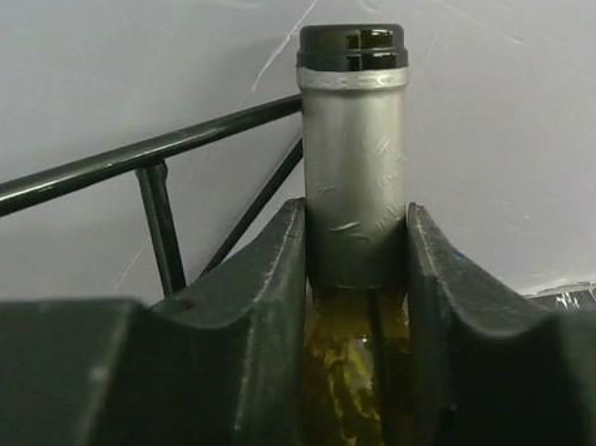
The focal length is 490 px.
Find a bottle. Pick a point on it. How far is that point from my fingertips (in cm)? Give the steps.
Where the fingertips would meet: pixel (358, 215), depth ≈ 14.9 cm
Bottle: pixel (355, 407), depth ≈ 11.6 cm
Ahead = object depth - fingertip depth = 11.6 - 14.9 = -3.3 cm
Right of the fingertips ≈ 0.0 cm
Down from the fingertips ≈ 4.2 cm
Distance = √(ahead² + right² + down²) = √((-3.3)² + 0.0² + 4.2²) = 5.3 cm
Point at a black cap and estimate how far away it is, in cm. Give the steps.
Location: (333, 48)
Edge pixels: (300, 47), (404, 47)
Apparent span = 404 - 300 = 104 px
True span ≈ 2.4 cm
Depth = focal length × true span / apparent span = 490 × 2.4 / 104 = 11.3 cm
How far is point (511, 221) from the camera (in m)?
0.342
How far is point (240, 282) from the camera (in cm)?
8.5
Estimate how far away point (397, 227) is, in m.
0.122
